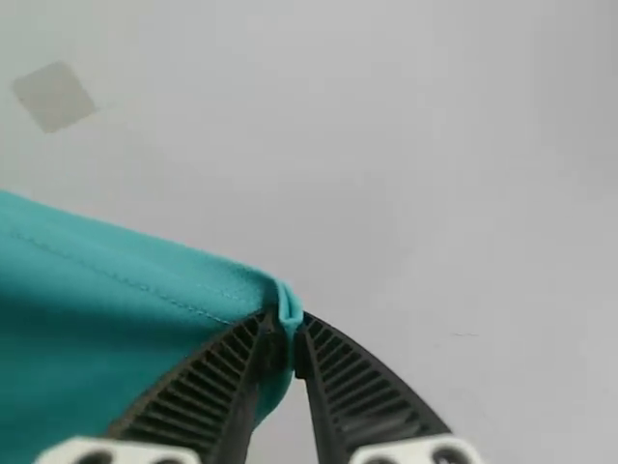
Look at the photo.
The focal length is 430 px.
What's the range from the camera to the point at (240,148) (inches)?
11.1 in
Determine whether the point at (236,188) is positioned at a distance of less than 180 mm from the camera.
no
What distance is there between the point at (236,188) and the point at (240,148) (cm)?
2.6 cm
